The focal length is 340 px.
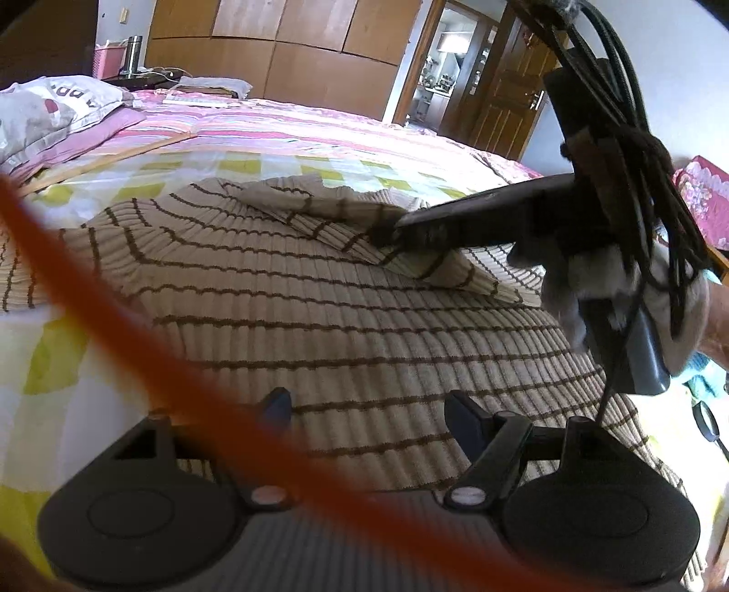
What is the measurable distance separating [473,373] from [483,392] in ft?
0.05

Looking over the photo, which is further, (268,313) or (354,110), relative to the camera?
(354,110)

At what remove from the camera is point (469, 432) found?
4.39 inches

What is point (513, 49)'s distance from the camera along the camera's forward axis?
208.2cm

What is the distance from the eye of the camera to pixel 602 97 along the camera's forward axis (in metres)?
0.08

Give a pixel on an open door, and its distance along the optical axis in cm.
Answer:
(501, 91), 232.3 cm

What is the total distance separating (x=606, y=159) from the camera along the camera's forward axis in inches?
3.61

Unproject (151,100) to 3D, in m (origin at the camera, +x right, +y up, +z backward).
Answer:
(-0.649, 0.650, -0.713)

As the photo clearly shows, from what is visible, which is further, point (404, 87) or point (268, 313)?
point (404, 87)

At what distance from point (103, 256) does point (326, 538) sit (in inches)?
8.64

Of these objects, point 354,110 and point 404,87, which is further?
point 404,87

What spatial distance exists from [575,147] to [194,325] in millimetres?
201

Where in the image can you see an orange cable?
(137, 328)

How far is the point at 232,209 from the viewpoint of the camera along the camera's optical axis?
270 mm

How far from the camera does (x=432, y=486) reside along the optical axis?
0.480 ft

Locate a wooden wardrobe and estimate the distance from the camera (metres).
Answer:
(283,46), 1.546 metres

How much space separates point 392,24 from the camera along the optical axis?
1.58 m

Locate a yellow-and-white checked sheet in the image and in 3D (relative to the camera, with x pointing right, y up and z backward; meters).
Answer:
(255, 164), at (-0.150, 0.205, -0.412)

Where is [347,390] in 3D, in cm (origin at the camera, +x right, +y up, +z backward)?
(-1.0, -3.9, -17.6)

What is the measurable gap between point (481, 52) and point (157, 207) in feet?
14.75

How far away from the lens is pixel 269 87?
5.637 feet

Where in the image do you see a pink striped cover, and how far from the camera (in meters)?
[319, 128], 0.731 meters
